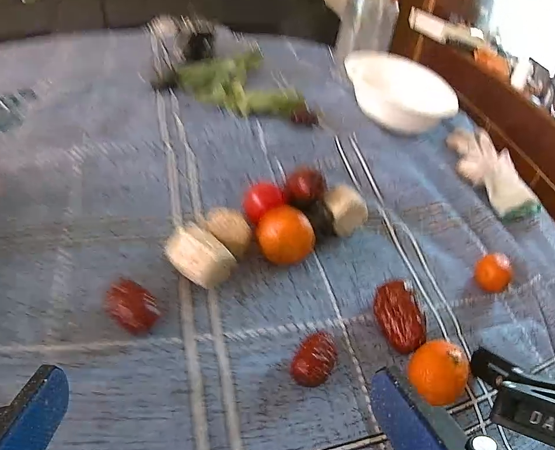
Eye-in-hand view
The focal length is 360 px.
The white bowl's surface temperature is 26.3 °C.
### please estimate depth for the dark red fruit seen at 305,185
22.6 cm.

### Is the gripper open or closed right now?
Open

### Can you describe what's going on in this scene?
A gripper is held over a surface covered with a blue cloth with pale stripes. Small produce is spread across it, including wrinkled dark red fruits, orange round fruits and a cluster of mixed pieces in the middle. Some leafy greens and a white bowl sit farther back.

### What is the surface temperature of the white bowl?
26.3 °C

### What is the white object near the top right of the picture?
A white bowl

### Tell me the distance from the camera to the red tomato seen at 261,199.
22.3 cm.

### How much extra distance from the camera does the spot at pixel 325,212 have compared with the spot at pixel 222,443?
10.3 cm.

